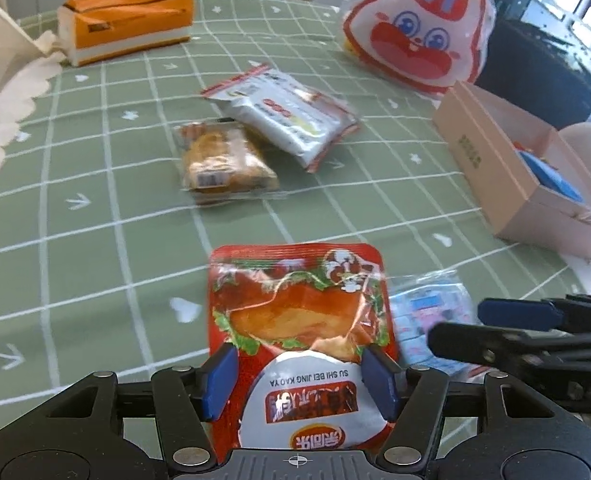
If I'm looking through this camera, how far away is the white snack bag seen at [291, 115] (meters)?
0.254 m

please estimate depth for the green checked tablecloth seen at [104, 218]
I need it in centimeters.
19.9 cm

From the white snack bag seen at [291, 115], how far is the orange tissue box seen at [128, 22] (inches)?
9.7 in

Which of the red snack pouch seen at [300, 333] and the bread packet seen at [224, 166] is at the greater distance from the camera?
The bread packet

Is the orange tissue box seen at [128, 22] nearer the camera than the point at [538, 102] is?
Yes

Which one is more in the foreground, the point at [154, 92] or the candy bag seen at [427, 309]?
The candy bag seen at [427, 309]

